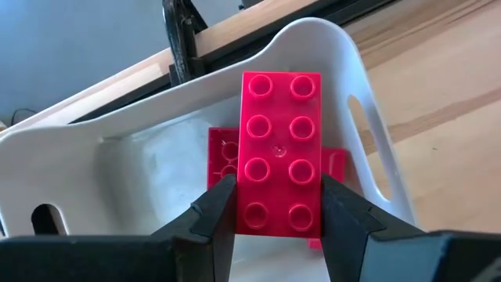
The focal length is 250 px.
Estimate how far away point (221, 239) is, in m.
0.07
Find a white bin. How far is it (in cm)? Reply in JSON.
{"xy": [113, 168], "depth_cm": 20.7}
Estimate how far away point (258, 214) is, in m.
0.09
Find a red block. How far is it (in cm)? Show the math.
Position in the image: (279, 151)
Edge pixels: (278, 235), (280, 73)
Size in pixels = √((280 - 278)² + (235 - 73)²) = 162 px
Real size ≈ 6.1 cm
Distance from the camera = focal length · real size / size in pixels = 250 · 6.1 / 162 = 9.4 cm
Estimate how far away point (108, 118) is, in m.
0.16
